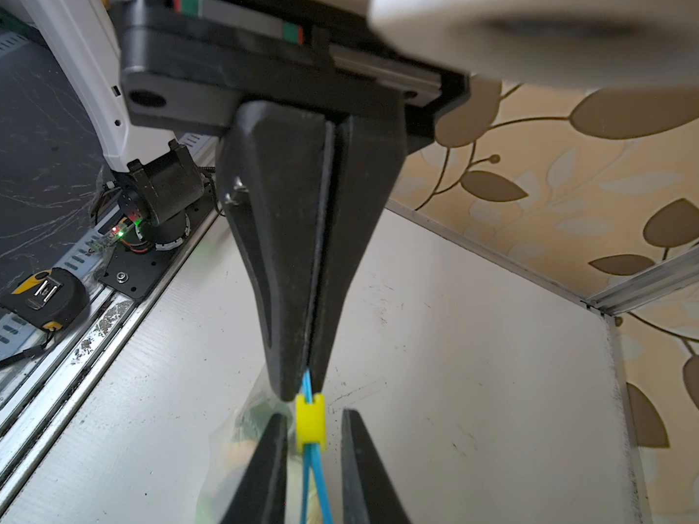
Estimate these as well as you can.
Judging by depth only, is the surface at (397, 65) nearer to the viewer than the surface at (411, 255)? Return a boolean.
True

Estimate the extra distance from the camera to the surface at (83, 242) compared with the surface at (271, 341). Use inches.
11.9

I need to know which is nearer the camera, the surface at (629, 117) or the surface at (173, 203).
surface at (173, 203)

Compute the depth of the surface at (39, 488) in camera coordinates. Use inches.
11.7

Say how far the surface at (83, 242) is from the surface at (397, 65). Use inches.
19.1

